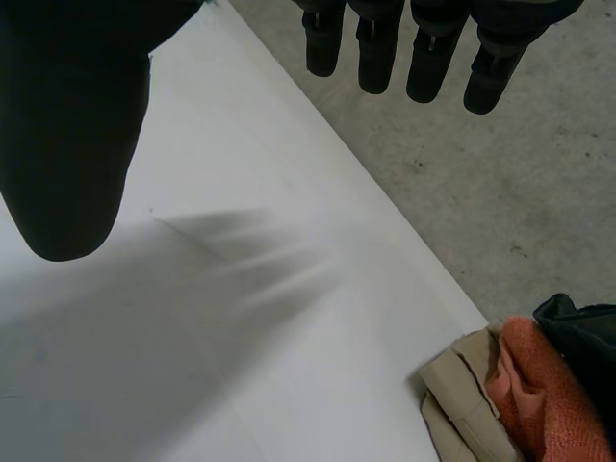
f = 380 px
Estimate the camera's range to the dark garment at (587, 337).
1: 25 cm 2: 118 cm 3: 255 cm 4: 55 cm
1
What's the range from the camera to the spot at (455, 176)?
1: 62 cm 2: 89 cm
1
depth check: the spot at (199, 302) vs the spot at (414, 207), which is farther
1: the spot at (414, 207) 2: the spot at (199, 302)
1
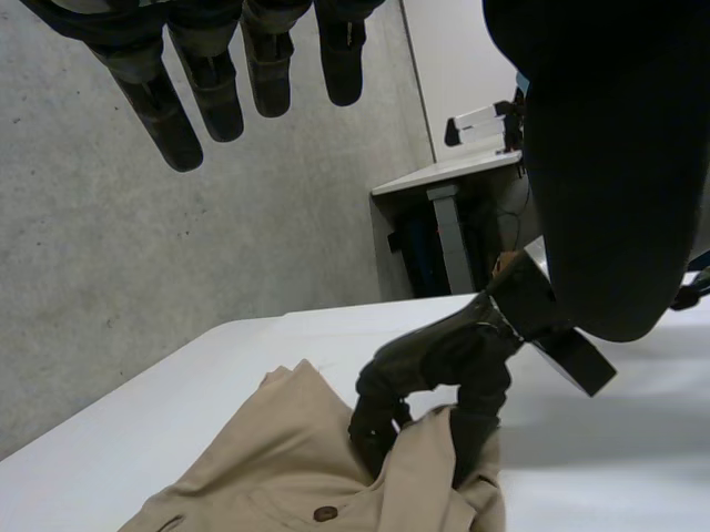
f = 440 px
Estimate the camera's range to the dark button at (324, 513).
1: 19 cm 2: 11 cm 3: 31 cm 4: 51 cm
3
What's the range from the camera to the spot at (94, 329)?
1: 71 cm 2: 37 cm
1
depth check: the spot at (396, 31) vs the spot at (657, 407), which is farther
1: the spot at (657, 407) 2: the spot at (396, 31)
2
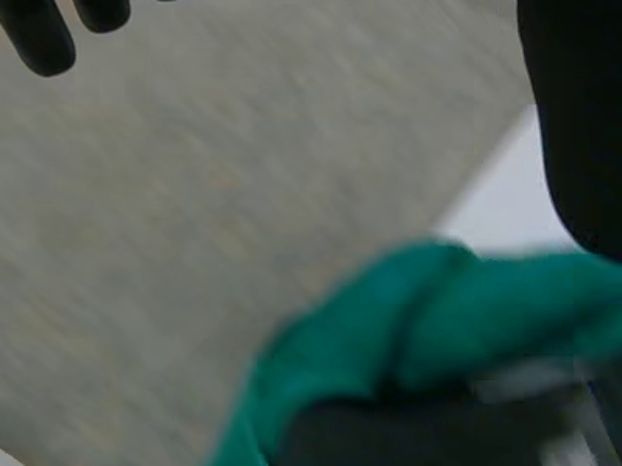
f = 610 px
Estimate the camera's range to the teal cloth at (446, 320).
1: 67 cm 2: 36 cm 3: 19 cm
2
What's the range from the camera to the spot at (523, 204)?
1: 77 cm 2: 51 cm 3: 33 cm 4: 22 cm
2
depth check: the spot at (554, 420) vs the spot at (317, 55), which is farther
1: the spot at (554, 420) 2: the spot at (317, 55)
2
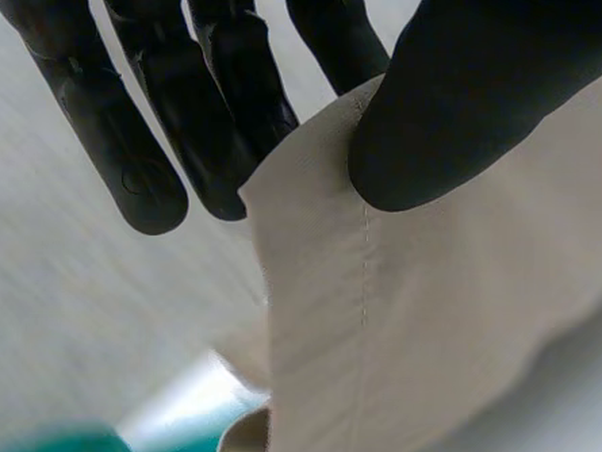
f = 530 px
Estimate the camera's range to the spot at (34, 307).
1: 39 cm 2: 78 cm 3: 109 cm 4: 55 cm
4
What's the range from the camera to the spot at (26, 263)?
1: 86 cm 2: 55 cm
2
